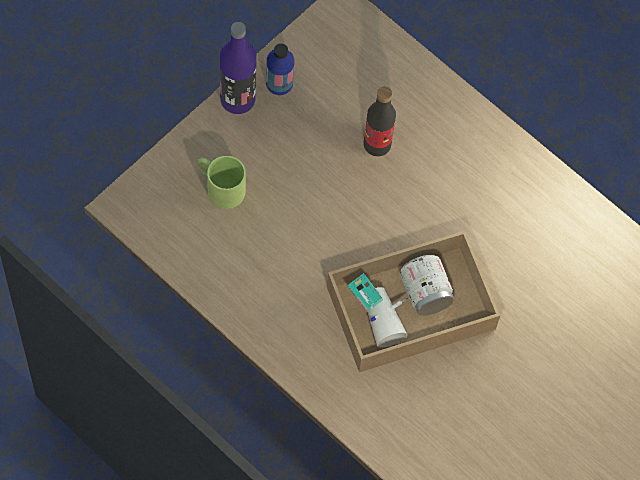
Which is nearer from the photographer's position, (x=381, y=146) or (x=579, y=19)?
(x=381, y=146)

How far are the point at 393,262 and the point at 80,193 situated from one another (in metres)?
1.188

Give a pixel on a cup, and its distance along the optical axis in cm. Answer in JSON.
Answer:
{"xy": [386, 322], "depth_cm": 417.6}

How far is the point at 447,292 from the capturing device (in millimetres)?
4195

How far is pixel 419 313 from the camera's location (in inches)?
166.11

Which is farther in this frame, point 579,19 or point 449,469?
point 579,19

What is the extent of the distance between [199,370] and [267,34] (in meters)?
0.949

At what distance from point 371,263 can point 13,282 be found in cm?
74.1

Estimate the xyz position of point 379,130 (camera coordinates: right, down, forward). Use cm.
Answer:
(12.4, -22.8, 429.4)

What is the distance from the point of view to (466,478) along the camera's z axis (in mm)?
4116

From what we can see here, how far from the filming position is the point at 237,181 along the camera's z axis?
436.2cm

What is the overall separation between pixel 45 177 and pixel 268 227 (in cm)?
104.5

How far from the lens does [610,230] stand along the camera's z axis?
435.4 cm

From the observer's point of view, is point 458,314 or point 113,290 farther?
point 113,290

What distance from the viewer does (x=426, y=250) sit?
4.267m

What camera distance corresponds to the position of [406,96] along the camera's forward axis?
4.466 metres

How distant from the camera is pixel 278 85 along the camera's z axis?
4415 millimetres

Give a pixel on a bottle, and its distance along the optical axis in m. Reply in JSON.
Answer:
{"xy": [238, 72], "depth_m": 4.264}

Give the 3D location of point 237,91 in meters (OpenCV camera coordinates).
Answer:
(-0.174, -0.312, 4.339)
